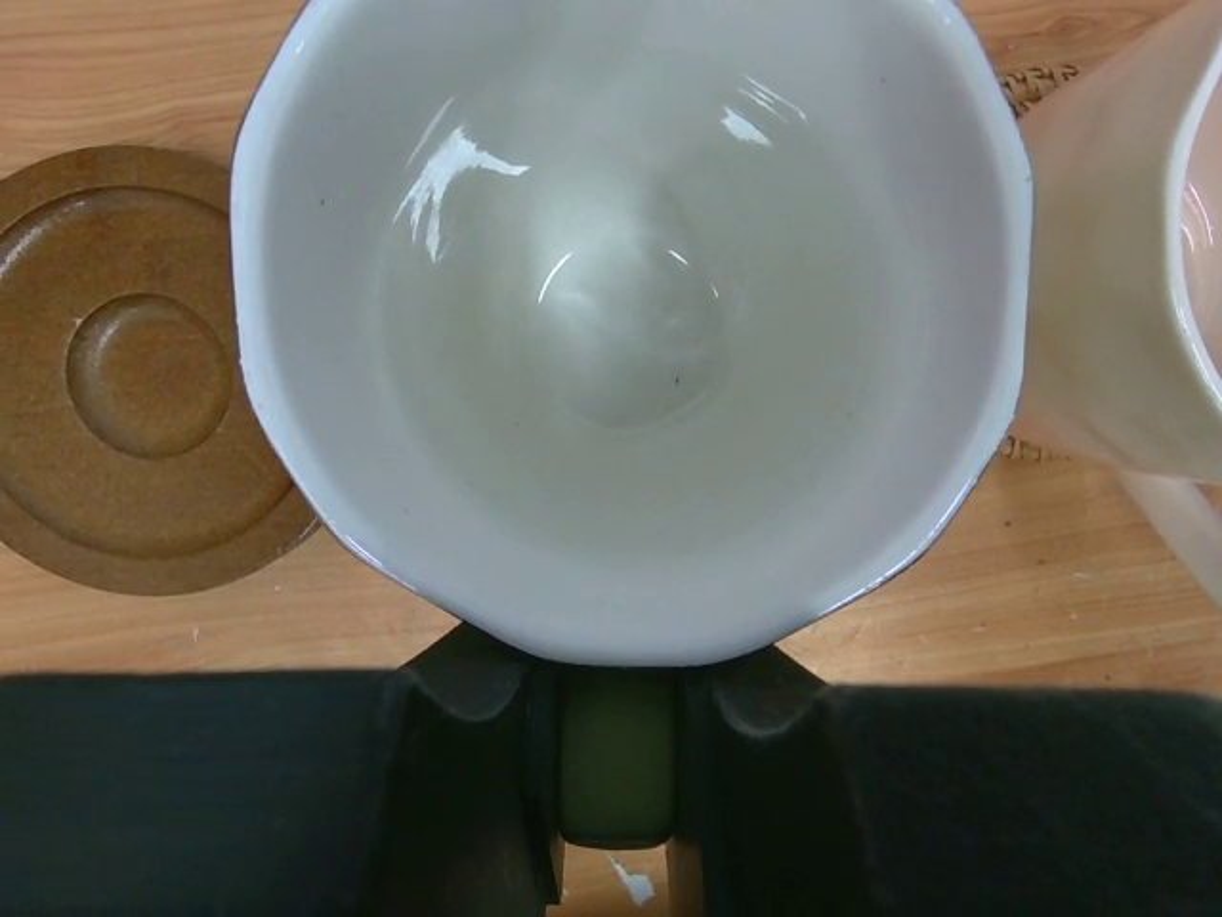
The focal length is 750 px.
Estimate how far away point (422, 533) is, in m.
0.09
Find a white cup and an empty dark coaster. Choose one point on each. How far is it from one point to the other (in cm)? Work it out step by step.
White cup: pixel (629, 287), depth ≈ 13.8 cm
Empty dark coaster: pixel (136, 375), depth ≈ 18.6 cm
Offset in the image plane ≈ 12.4 cm
Depth offset = 18.6 - 13.8 = 4.8 cm
Distance = √(offset in the image plane² + depth offset²) = √(12.4² + 4.8²) = 13.3 cm
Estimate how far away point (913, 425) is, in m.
0.10
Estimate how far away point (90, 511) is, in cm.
18.6
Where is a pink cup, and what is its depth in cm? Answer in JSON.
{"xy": [1137, 249], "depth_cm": 10.5}
